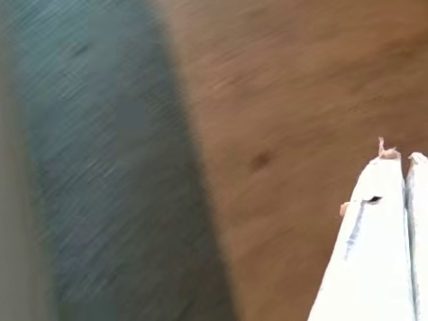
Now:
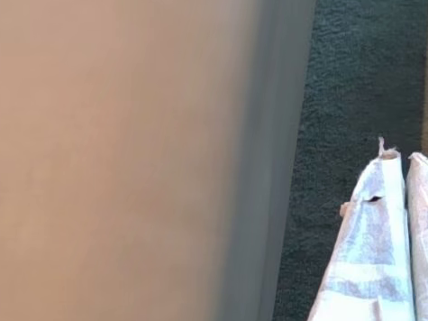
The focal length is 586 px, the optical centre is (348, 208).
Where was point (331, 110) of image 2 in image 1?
[123, 258]
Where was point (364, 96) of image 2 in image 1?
[152, 231]
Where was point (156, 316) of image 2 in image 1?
out of view
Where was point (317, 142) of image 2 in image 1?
[120, 297]
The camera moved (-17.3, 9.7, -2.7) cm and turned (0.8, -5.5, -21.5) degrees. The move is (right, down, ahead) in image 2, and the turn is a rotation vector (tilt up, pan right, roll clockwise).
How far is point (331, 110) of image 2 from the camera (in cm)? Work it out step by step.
Same point in image 1: (123, 258)
Lens distortion: small
Corrected for the turn = (123, 258) rotated by (-0.8, 5.5, 21.5) degrees = (180, 191)
Parallax in x = 180 - 331 = -151 px
Pixels from centre = 180 - 348 = -168 px
Depth = (focal length * move right - pixels from centre * move ahead) / parallax = (586 * (-17.3) - (-168) * (-2.7)) / (-151) = (-10137.8 - 453.6) / (-151) = -10591.4 / (-151) = 70.1 cm
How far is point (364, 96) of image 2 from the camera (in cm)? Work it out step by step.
Same point in image 1: (152, 231)
Lens distortion: small
Corrected for the turn = (152, 231) rotated by (-0.8, 5.5, 21.5) degrees = (215, 177)
Parallax in x = 215 - 364 = -149 px
Pixels from centre = 215 - 348 = -133 px
Depth = (focal length * move right - pixels from centre * move ahead) / parallax = (586 * (-17.3) - (-133) * (-2.7)) / (-149) = (-10137.8 - 359.1) / (-149) = -10496.9 / (-149) = 70.4 cm
